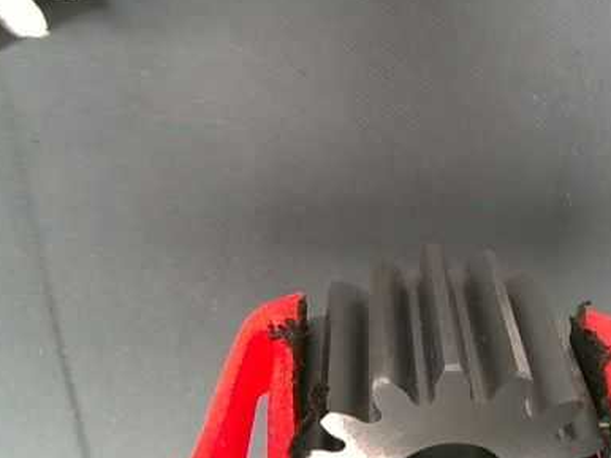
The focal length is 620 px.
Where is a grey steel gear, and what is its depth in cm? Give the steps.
Position in the image: (458, 420)
Edge pixels: (312, 396), (588, 396)
Size in the image = 588 - 312 = 276 px
Physical size: about 3.5 cm
Distance = focal length * physical size / size in the image = 620 * 3.5 / 276 = 7.9 cm
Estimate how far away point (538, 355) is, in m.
0.08
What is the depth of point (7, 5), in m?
0.10
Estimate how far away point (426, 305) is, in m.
0.08
